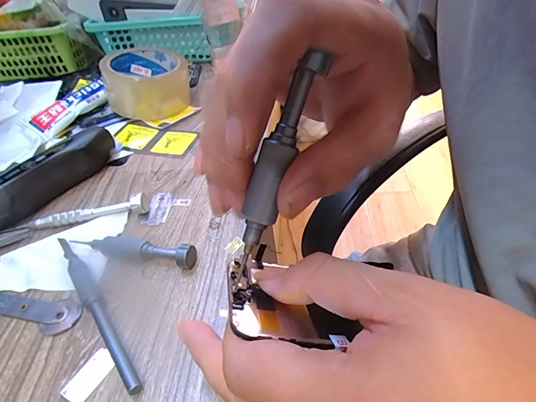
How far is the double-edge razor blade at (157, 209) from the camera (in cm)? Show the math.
Opposite edges: (166, 192), (151, 226)
Real span across the view ≈ 3.3 cm
Span in pixels = sqrt((166 - 151)^2 + (226 - 192)^2) = 37 px
Focal length ≈ 350 px
Depth = focal length * real span / span in pixels = 350 * 3.3 / 37 = 31.2 cm
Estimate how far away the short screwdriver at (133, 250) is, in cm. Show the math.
Opposite edges: (71, 241), (196, 261)
Real span across the view ≈ 9.8 cm
Span in pixels = sqrt((196 - 71)^2 + (261 - 241)^2) = 127 px
Depth = focal length * real span / span in pixels = 350 * 9.8 / 127 = 27.0 cm
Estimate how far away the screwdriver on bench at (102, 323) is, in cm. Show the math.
Opposite edges: (64, 239), (134, 395)
Real span across the view ≈ 11.8 cm
Span in pixels = sqrt((134 - 64)^2 + (395 - 239)^2) = 171 px
Depth = focal length * real span / span in pixels = 350 * 11.8 / 171 = 24.2 cm
